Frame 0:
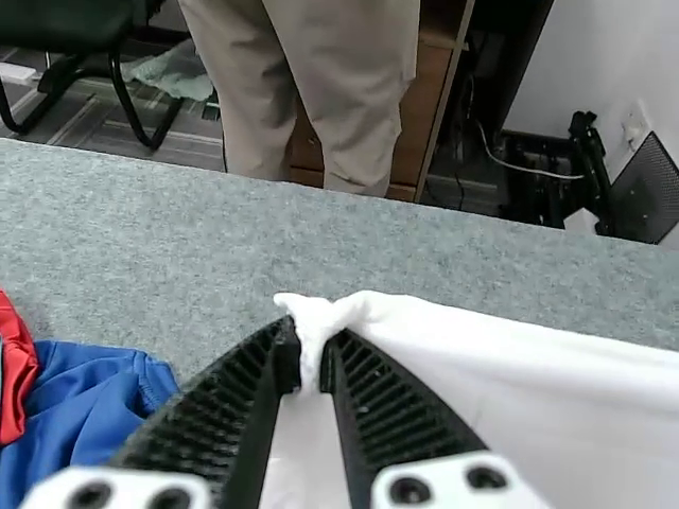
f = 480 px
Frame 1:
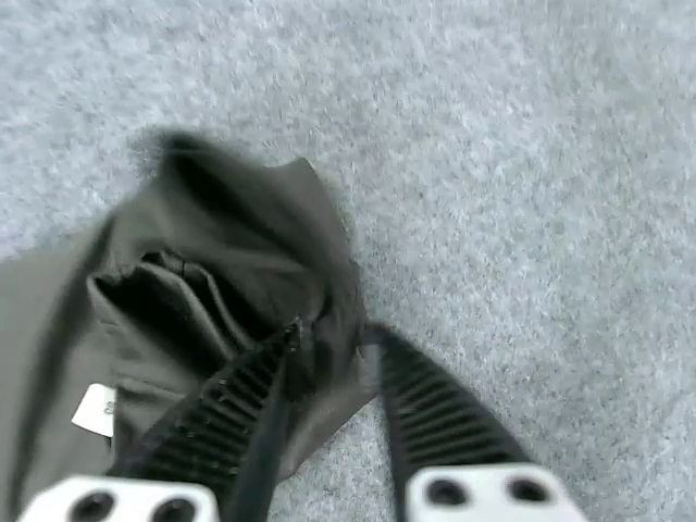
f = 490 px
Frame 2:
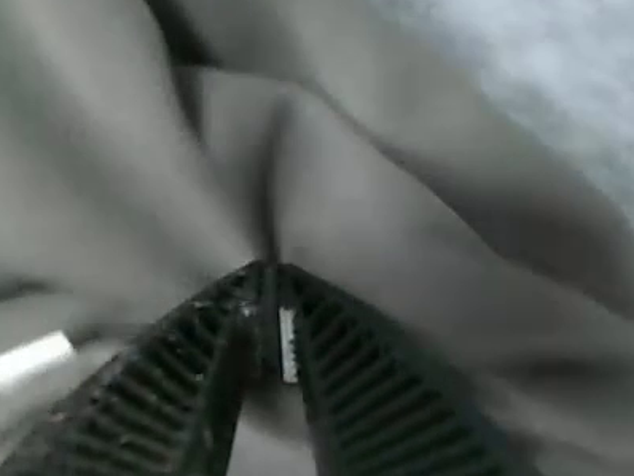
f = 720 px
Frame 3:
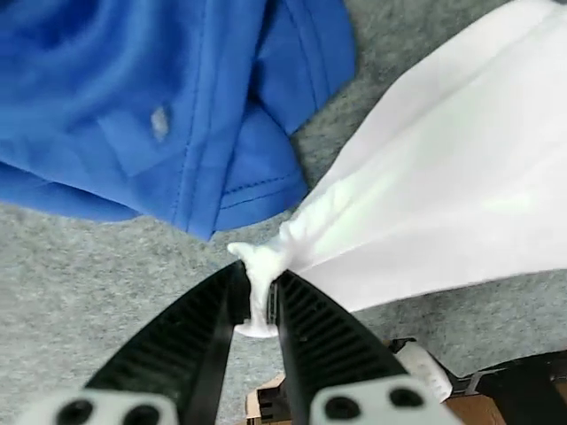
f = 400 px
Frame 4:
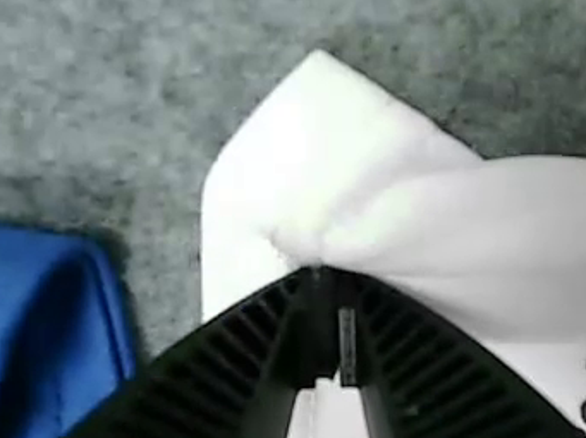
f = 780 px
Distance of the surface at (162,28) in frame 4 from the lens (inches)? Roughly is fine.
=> 4 inches
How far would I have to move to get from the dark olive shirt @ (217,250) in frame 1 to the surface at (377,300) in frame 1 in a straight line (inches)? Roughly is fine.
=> 3 inches
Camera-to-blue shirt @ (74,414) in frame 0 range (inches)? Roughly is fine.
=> 12 inches
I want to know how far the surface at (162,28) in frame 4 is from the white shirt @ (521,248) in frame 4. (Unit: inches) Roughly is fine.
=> 2 inches
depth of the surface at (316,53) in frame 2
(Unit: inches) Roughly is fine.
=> 4 inches
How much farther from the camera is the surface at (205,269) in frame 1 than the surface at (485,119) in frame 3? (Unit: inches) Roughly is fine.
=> 2 inches
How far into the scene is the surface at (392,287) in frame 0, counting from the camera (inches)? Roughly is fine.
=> 16 inches
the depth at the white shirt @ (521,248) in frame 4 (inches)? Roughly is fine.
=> 4 inches
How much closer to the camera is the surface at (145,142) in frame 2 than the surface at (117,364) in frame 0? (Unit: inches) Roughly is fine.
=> 9 inches
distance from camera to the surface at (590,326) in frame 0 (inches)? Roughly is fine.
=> 15 inches
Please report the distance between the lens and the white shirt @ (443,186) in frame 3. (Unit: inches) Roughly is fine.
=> 6 inches
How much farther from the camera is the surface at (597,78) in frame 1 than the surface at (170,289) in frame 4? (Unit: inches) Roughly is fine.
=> 7 inches
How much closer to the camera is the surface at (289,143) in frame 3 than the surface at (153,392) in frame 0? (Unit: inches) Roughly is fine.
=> 7 inches
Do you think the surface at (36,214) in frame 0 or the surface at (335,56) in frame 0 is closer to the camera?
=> the surface at (36,214) in frame 0
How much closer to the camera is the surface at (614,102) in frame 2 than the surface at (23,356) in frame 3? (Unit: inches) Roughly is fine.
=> 4 inches
